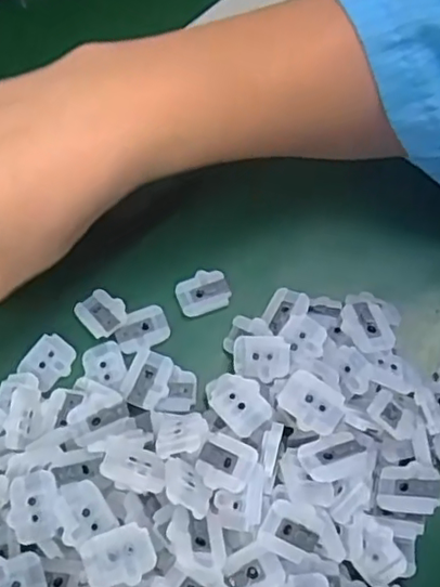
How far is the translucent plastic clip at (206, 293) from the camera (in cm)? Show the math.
Edge pixels: (177, 301), (227, 282)
Actual span ≈ 2.2 cm
Span in the image = sqrt((227 - 177)^2 + (301 - 282)^2) = 53 px
Focal length ≈ 640 px
Distance = focal length * actual span / span in the image = 640 * 2.2 / 53 = 26.6 cm
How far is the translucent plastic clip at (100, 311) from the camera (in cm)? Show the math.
Edge pixels: (78, 302), (110, 336)
Actual span ≈ 1.9 cm
Span in the image = sqrt((110 - 78)^2 + (336 - 302)^2) = 47 px
Distance = focal length * actual span / span in the image = 640 * 1.9 / 47 = 25.9 cm
